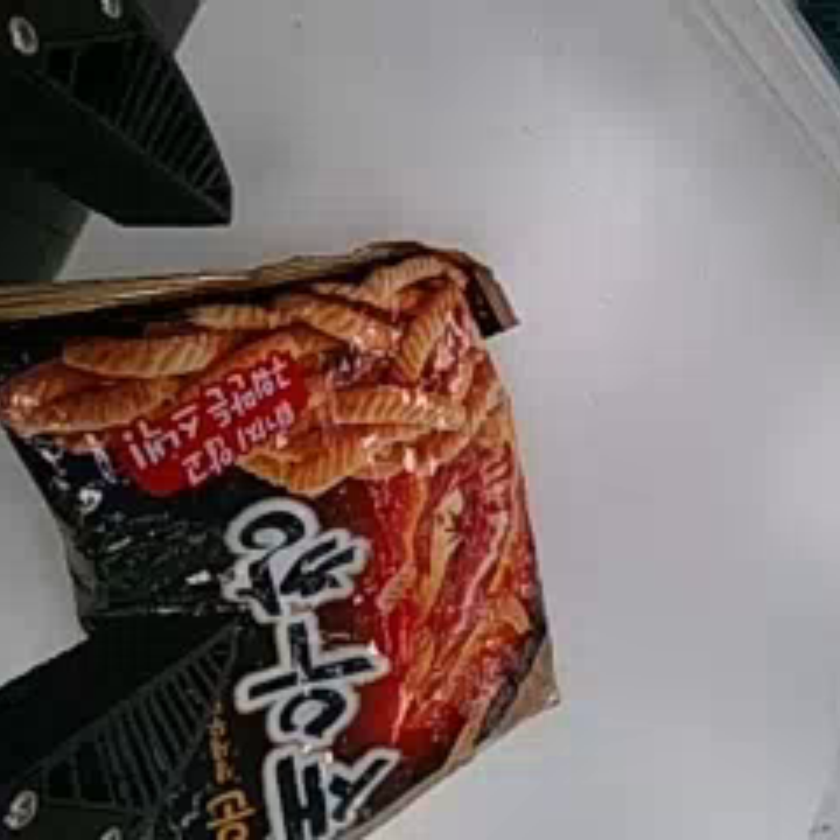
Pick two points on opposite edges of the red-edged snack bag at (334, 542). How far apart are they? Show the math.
True span: about 14.9 cm
Opposite edges: (76, 571), (525, 521)
Span in the image = sqrt((525 - 76)^2 + (571 - 521)^2) = 452 px
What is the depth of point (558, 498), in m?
0.356
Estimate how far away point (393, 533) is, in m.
0.244
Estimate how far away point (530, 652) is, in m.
0.307
